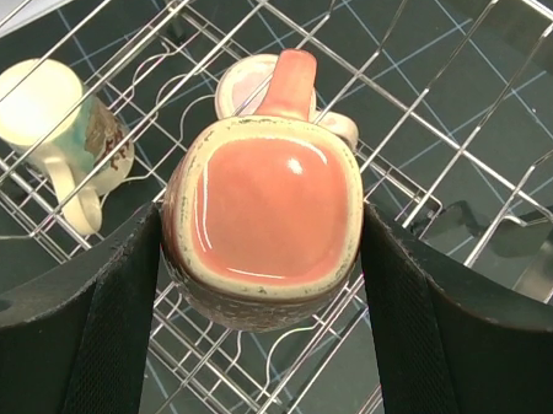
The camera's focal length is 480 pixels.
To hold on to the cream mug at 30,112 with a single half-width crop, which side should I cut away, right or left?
right
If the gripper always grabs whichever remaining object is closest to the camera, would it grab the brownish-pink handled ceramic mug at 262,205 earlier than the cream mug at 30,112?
yes
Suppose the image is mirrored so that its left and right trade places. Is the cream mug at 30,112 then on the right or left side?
right
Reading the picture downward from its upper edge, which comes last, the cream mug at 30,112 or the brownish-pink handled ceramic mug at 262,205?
the brownish-pink handled ceramic mug
